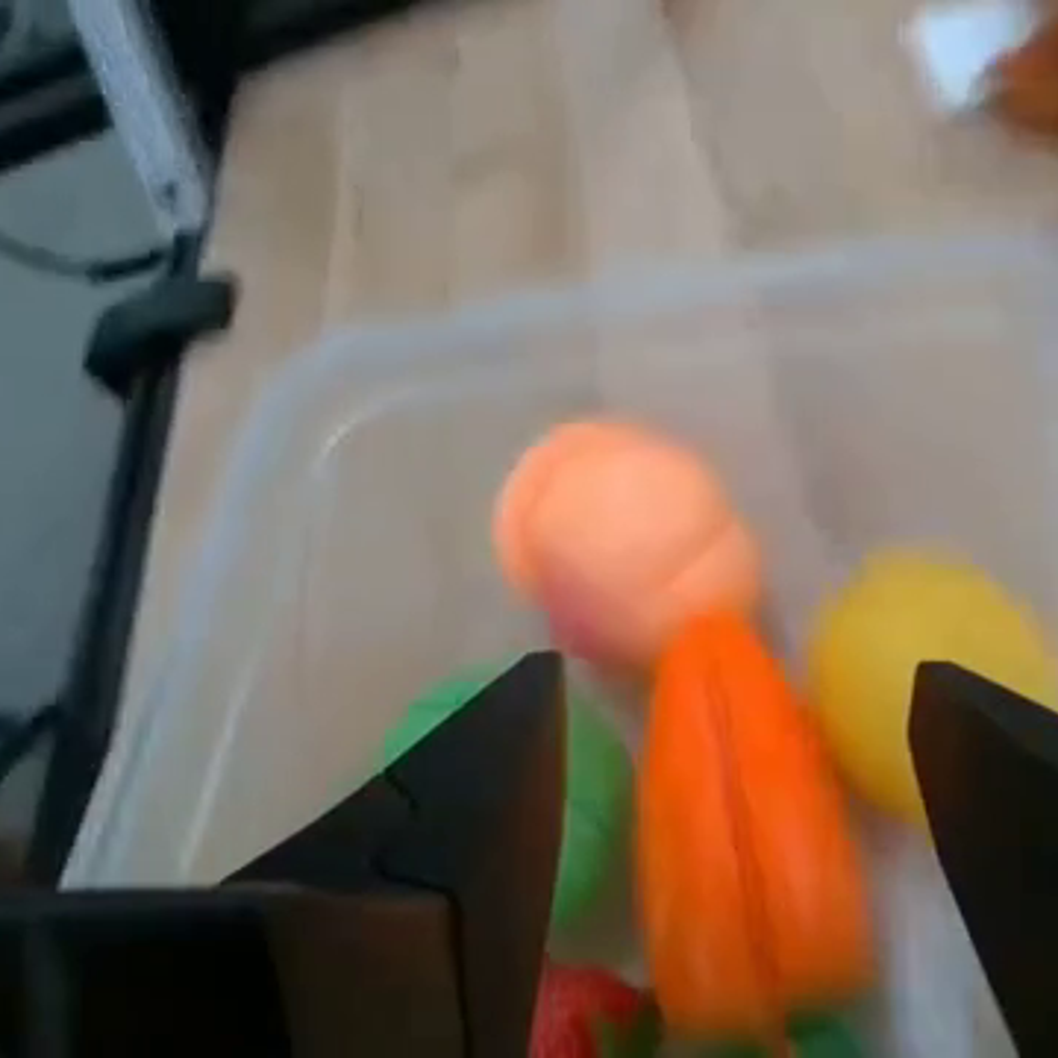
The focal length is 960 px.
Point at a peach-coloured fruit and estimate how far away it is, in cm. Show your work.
Position in the image: (615, 548)
Edges: (553, 431), (672, 630)
Span in the image = sqrt((672 - 553)^2 + (630 - 431)^2) = 232 px
Actual span: about 4.9 cm
Depth = focal length * actual span / span in the image = 960 * 4.9 / 232 = 20.3 cm
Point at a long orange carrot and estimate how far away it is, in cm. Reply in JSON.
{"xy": [739, 806], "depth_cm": 15.3}
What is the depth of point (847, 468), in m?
0.233
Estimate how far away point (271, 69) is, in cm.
43.8
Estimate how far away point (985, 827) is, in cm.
8.9
